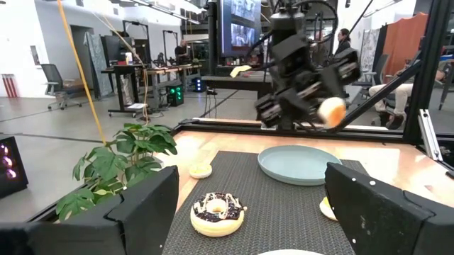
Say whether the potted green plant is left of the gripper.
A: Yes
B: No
A
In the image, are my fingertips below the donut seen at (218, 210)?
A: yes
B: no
B
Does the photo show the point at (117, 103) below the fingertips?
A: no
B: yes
A
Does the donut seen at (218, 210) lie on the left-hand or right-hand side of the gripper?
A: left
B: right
A
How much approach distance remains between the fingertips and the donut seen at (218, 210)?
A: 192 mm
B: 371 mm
A
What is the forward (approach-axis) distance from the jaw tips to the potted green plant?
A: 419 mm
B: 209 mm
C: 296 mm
B
